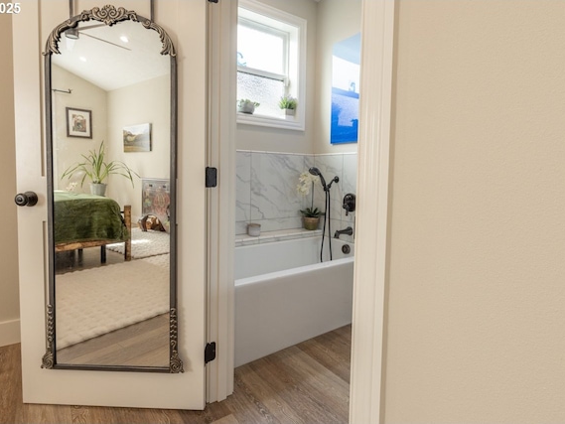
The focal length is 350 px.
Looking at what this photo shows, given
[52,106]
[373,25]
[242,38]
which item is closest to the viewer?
[373,25]

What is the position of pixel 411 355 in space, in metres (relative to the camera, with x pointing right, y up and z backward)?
(0.28, -0.31, -0.75)

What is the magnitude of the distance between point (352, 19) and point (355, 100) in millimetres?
683

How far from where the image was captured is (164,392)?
1.56 metres

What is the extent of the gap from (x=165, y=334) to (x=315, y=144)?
2399 millimetres

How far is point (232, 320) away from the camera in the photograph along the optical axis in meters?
1.68

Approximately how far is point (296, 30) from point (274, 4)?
296mm

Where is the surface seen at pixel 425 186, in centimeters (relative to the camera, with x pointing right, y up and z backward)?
(29, 5, -71)

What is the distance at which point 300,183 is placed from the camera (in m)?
3.37

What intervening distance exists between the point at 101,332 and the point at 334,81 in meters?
2.66

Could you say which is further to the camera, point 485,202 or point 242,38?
point 242,38

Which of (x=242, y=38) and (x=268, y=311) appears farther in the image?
(x=242, y=38)

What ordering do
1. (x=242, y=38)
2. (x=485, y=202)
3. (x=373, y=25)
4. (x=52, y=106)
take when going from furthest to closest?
1. (x=242, y=38)
2. (x=52, y=106)
3. (x=373, y=25)
4. (x=485, y=202)

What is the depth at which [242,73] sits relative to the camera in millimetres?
3114

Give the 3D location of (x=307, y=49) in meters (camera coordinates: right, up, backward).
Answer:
(0.23, 1.52, -3.31)

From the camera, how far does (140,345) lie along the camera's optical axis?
156 centimetres

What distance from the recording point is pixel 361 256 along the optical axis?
83cm

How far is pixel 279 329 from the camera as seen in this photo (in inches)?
82.0

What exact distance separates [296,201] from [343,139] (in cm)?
73

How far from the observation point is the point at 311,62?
3.36 m

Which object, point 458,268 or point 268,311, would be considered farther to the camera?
point 268,311

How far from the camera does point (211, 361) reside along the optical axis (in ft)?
5.31

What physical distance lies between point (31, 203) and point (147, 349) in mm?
775
